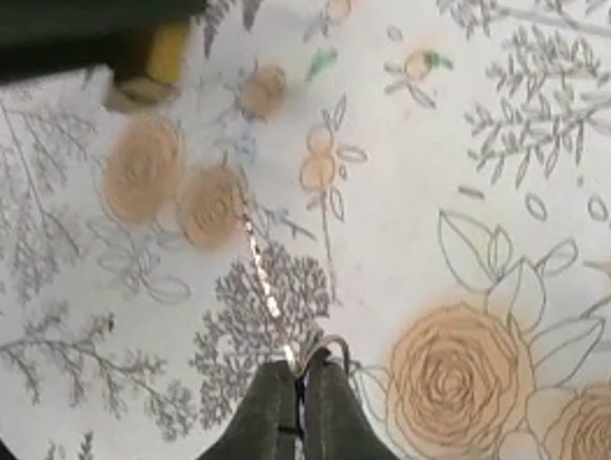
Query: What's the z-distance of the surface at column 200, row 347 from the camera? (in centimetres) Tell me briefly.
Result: Depth: 28.0 cm.
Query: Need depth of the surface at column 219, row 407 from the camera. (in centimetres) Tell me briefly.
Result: The depth is 26.9 cm.
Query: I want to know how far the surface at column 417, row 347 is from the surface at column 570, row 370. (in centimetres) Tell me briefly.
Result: About 4.2 cm, straight-line.
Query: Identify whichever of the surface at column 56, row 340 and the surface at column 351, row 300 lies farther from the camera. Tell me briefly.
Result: The surface at column 56, row 340 is the farther one.
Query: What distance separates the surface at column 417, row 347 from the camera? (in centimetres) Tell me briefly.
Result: Close to 23.2 cm.
